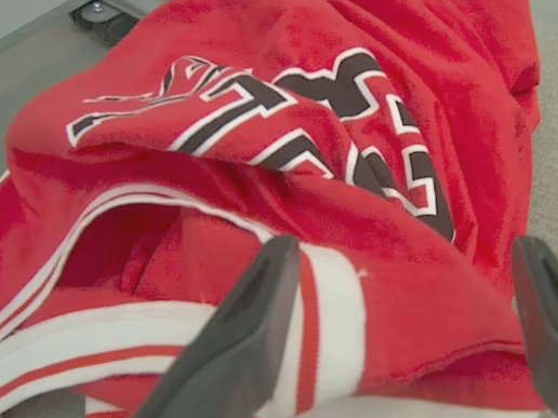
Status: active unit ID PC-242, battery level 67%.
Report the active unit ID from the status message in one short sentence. The active unit ID is PC-242.
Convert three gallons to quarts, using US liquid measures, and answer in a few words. 12 quarts
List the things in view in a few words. Jersey with lettering, gripper fingers, grey surfaces
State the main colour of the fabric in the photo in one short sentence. The fabric is mainly red.
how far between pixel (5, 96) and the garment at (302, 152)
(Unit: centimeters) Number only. 74.0
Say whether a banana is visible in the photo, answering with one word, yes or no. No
